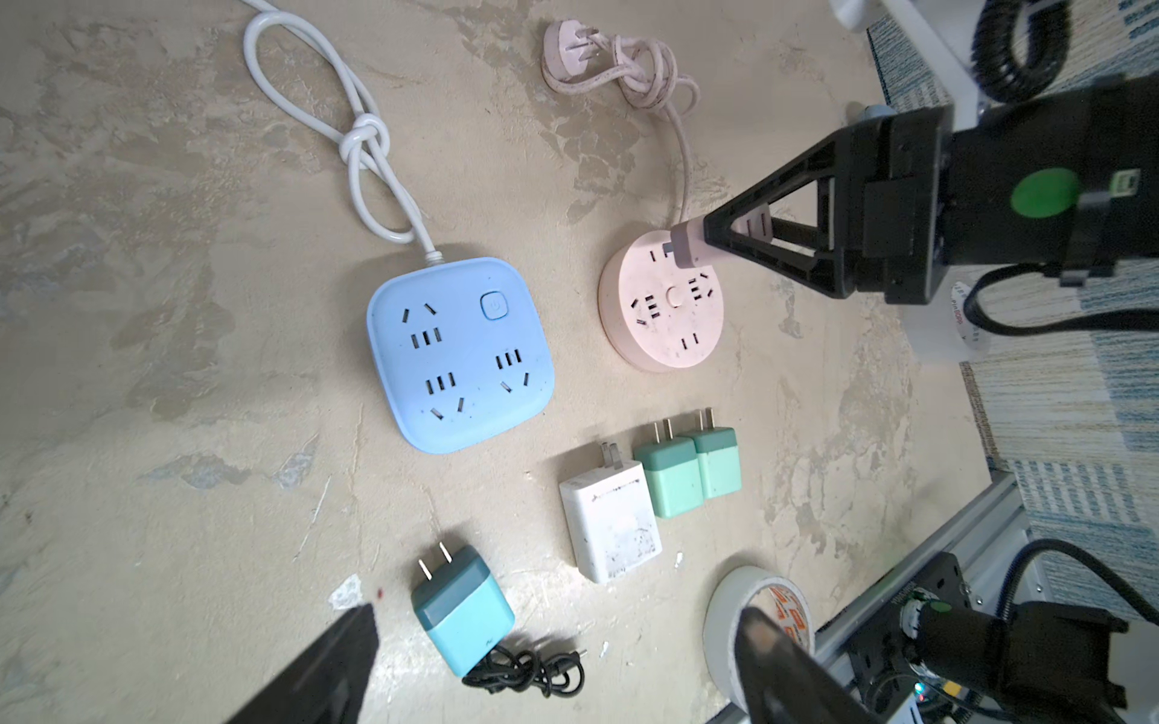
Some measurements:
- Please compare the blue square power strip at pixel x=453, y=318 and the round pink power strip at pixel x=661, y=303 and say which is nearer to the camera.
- The blue square power strip
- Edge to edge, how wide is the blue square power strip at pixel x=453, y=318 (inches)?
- 3.8 inches
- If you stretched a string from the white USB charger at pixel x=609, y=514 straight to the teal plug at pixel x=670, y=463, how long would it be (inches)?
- 2.4 inches
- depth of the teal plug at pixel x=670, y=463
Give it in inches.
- 11.2 inches
